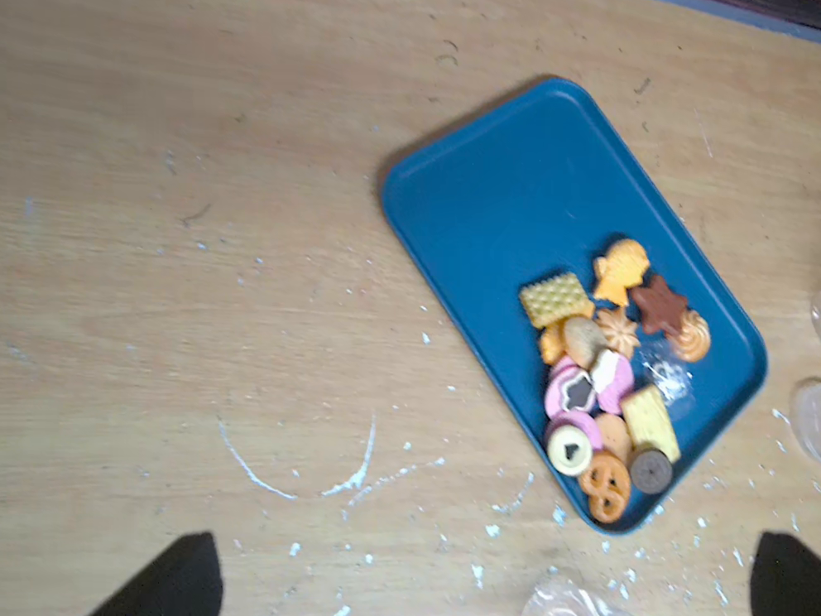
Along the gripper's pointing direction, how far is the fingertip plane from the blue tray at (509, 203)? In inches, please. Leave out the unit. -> 14.3
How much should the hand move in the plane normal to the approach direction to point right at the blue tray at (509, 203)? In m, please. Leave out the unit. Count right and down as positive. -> (0.028, 0.088)
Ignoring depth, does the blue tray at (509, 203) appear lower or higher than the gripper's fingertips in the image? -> higher
